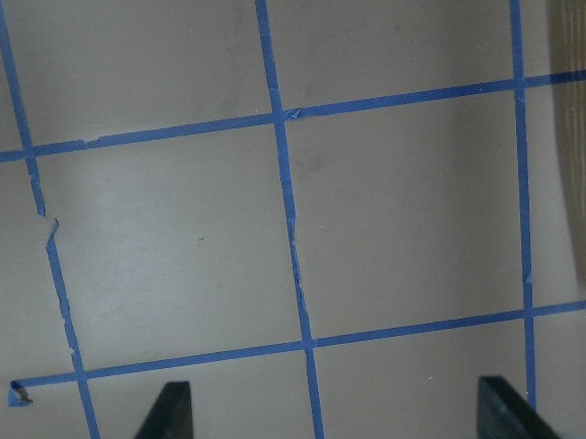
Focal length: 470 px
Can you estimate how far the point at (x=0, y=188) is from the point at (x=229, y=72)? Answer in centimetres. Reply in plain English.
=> ~25.3 cm
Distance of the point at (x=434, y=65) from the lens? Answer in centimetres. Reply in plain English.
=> Estimated at 44.9 cm.
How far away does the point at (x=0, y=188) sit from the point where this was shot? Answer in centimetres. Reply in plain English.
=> 46.3 cm from the camera.
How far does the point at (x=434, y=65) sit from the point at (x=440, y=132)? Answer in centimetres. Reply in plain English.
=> Straight line: 6.4 cm.
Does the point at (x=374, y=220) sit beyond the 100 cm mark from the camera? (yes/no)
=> No
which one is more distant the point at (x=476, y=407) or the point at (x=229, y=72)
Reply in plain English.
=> The point at (x=476, y=407) is the farther one.
